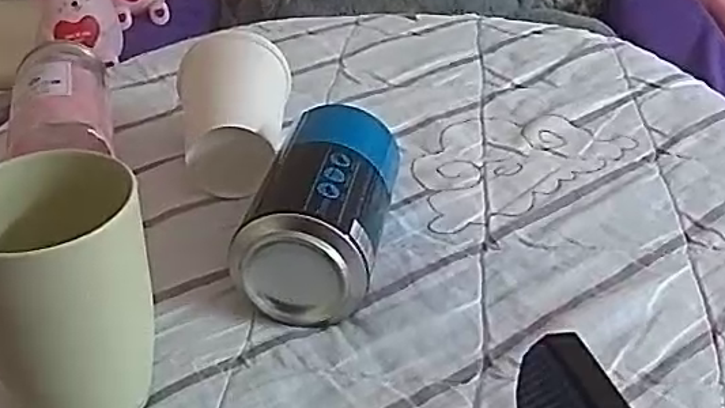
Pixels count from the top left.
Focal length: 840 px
Does the pale green cup at 55,283 miss out on being the less distant of it and the white paper cup at 237,80 from the lens?
A. yes B. no

B

If this photo were turned upside down, which would then appear lower in it: the white paper cup at 237,80 or the pale green cup at 55,283?
A. the pale green cup B. the white paper cup

B

Working right-to-left across the frame, which of the pale green cup at 55,283 and the white paper cup at 237,80 gets handled last, the pale green cup at 55,283 or the white paper cup at 237,80?
A. the pale green cup B. the white paper cup

A

With a dark bar growing down from the image's top, would the pale green cup at 55,283 stay uncovered longer than the white paper cup at 237,80?
A. yes B. no

A

Which side edge, left or right, would the white paper cup at 237,80 leave the frame through if it took the longest horizontal path out?
A. right B. left

A

A list sorted from nearest to farthest from the camera puts the white paper cup at 237,80 before the pale green cup at 55,283. Is that order wrong or correct?
A. wrong B. correct

A

